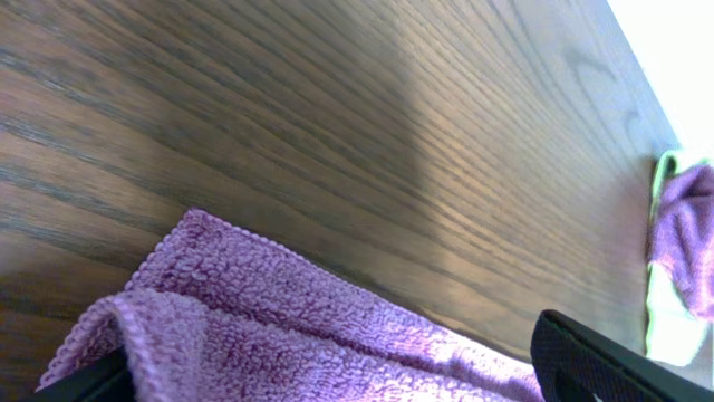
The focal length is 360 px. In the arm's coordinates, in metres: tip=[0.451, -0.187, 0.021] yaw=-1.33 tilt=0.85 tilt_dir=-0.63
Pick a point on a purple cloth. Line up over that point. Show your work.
Purple cloth: pixel (683, 230)
Going straight down, the gripper lands at: (296, 308)
Offset right in the image: about 0.446 m
Offset up in the image: about 0.019 m
Image right, in the arm's axes = (cos(yaw), sin(yaw)) = (cos(-1.33), sin(-1.33)) = (0.238, -0.971)
Image up, in the arm's axes = (-sin(yaw), cos(yaw)) = (0.971, 0.238)
Move = offset right * image right + offset up * image up = 0.446 * (0.238, -0.971) + 0.019 * (0.971, 0.238) = (0.125, -0.429) m
Goal = tip + move = (0.451, -0.187) + (0.125, -0.429) = (0.576, -0.616) m
Length of the move = sqrt(0.125^2 + (-0.429)^2) = 0.447 m
Lined up before moving (within 0.02 m)? 0.447 >= 0.02, so no
